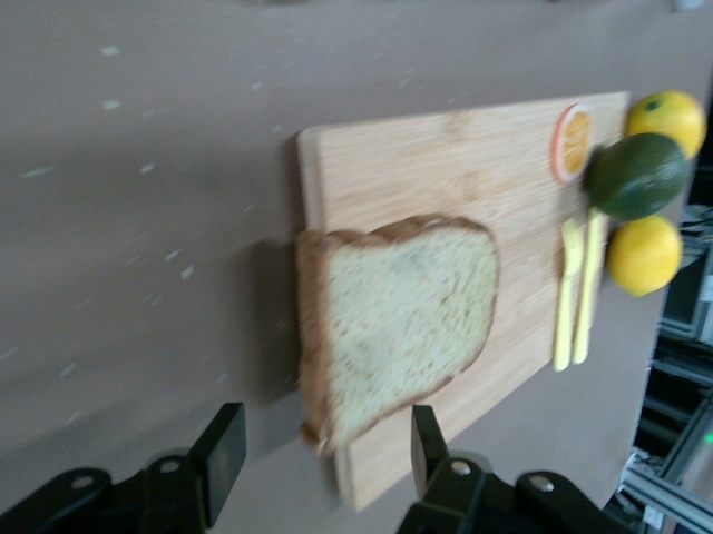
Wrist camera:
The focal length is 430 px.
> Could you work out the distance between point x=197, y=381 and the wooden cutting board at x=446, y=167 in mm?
173
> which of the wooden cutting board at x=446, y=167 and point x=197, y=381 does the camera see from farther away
wooden cutting board at x=446, y=167
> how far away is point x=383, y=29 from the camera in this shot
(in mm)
214
